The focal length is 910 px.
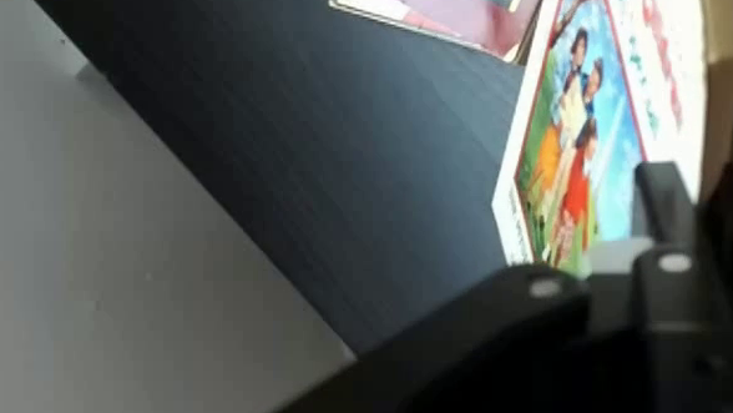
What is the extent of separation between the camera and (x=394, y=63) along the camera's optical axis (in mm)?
387

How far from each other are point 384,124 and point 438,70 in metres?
0.035

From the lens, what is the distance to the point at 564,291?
11.8cm

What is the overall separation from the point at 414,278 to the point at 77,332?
1.032 ft

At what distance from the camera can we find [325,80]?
0.412 m

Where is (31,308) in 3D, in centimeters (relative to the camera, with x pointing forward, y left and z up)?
(61.1, 20.1, -6.1)

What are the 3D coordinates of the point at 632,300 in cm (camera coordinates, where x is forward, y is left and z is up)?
(12.0, -3.6, -1.3)

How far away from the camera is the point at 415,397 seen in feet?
0.331

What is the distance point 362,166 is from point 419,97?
0.137 ft

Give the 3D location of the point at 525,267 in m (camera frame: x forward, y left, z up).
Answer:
(0.123, -0.021, -0.008)

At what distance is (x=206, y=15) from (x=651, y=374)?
1.303 feet

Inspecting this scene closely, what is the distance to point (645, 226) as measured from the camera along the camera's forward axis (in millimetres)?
147

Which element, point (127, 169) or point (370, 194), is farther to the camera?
point (127, 169)

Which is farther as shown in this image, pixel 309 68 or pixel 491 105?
pixel 309 68

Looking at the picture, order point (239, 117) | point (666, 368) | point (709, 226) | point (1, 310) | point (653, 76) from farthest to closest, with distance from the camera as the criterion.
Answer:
1. point (1, 310)
2. point (239, 117)
3. point (653, 76)
4. point (709, 226)
5. point (666, 368)

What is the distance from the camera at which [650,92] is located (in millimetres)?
171

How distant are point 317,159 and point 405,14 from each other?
0.089 m

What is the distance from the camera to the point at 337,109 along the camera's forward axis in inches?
16.07

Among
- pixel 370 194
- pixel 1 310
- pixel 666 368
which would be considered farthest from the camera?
pixel 1 310

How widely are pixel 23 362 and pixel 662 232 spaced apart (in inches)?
20.62

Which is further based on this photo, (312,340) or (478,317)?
(312,340)

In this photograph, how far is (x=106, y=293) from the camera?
649 millimetres

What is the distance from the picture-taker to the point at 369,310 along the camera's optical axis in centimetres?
40.0
